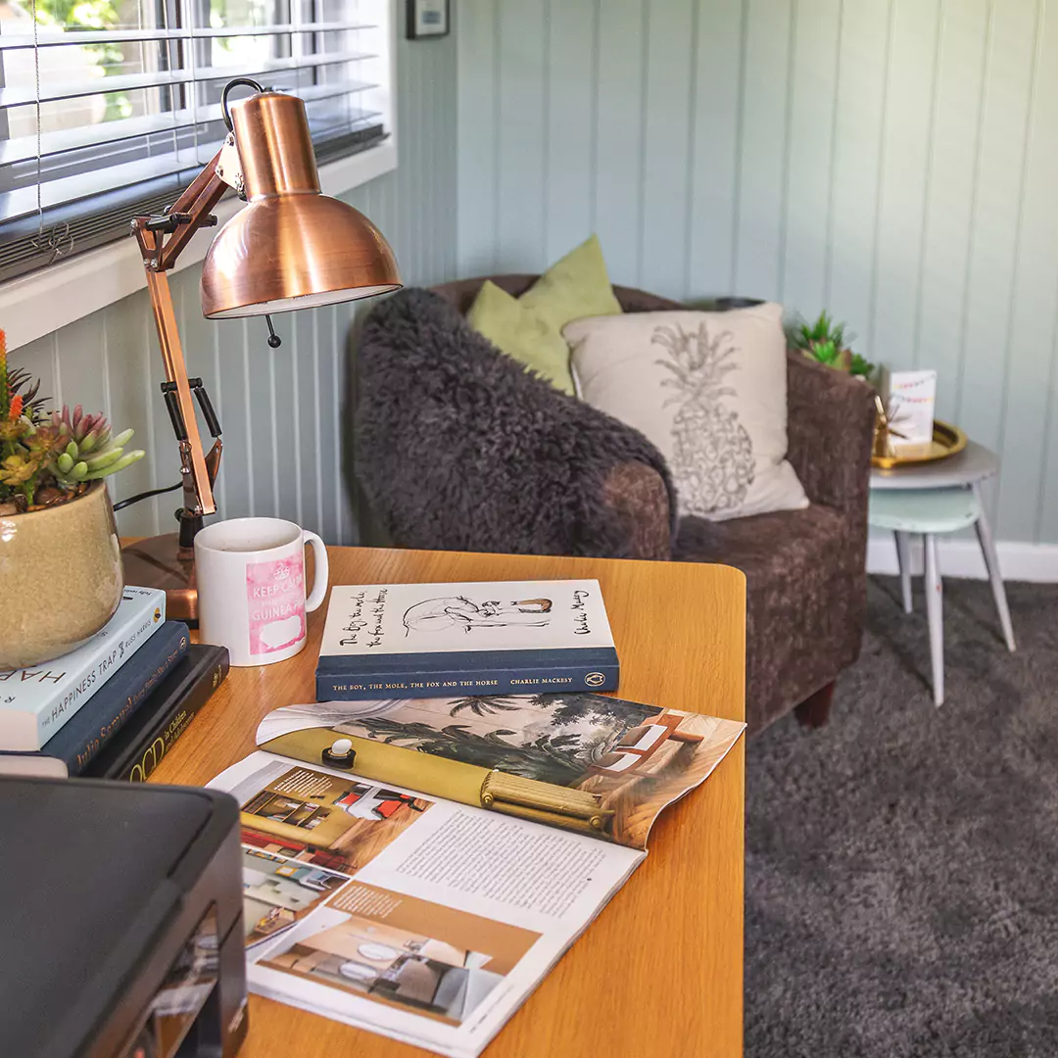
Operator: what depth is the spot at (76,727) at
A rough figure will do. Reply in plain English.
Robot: Seen from the camera, the spot at (76,727) lies at a depth of 1.5 m.
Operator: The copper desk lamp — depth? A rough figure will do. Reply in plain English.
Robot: In this image, the depth of the copper desk lamp is roughly 1.6 m.
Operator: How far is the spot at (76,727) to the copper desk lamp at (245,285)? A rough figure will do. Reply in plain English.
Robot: The real-world distance between the spot at (76,727) and the copper desk lamp at (245,285) is approximately 0.4 m.
